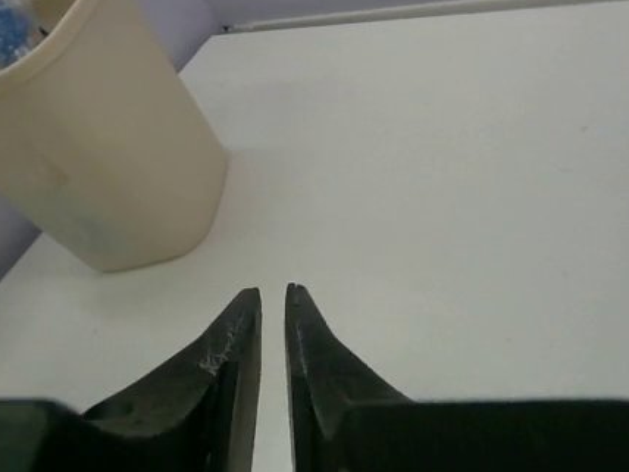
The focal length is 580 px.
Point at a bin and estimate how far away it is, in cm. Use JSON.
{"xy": [90, 133], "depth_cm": 49.9}
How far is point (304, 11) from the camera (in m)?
0.923
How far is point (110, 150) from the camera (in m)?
0.515
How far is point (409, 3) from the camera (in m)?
0.800
